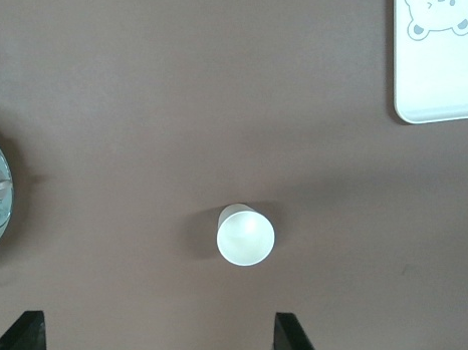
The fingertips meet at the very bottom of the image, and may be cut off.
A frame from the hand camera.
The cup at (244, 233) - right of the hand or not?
yes

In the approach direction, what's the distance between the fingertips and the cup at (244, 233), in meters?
0.353m

